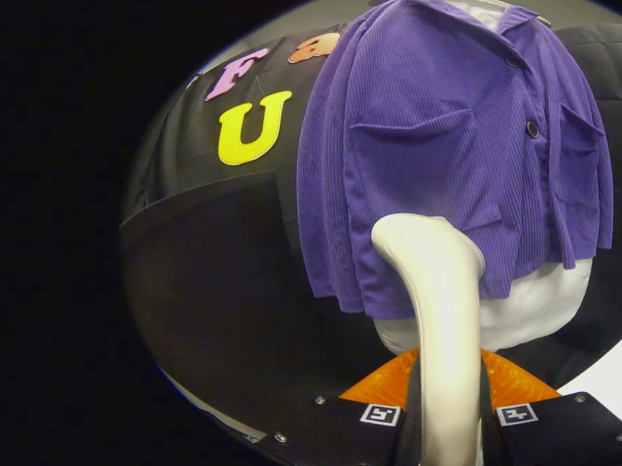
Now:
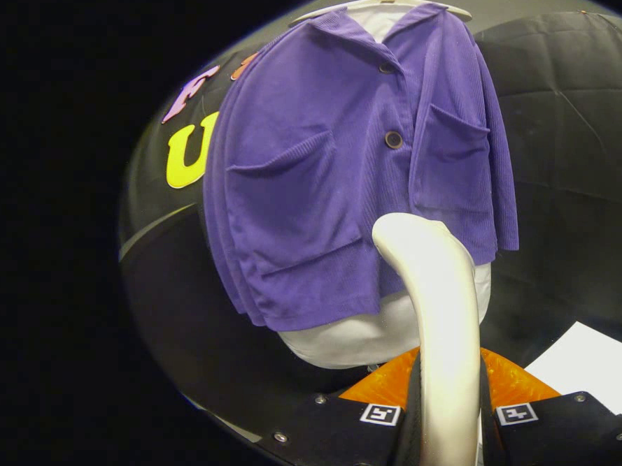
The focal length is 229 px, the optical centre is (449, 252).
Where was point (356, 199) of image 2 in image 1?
[498, 180]
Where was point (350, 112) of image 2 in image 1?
[488, 97]
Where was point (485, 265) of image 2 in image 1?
[586, 260]
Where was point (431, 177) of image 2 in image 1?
[562, 169]
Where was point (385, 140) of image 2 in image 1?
[527, 129]
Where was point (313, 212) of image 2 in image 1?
[452, 186]
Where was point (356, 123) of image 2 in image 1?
[495, 108]
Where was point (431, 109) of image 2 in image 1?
[561, 107]
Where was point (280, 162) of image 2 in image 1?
[422, 130]
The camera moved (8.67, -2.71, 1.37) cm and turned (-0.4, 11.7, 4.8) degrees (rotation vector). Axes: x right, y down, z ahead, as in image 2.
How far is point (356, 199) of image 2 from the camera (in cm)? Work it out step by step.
Match in image 1: (498, 180)
Lens distortion: too large to triangulate
Estimated depth ≈ 20.4 cm
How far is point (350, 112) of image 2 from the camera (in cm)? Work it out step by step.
Match in image 1: (488, 97)
Lens distortion: too large to triangulate
Estimated depth ≈ 17.4 cm
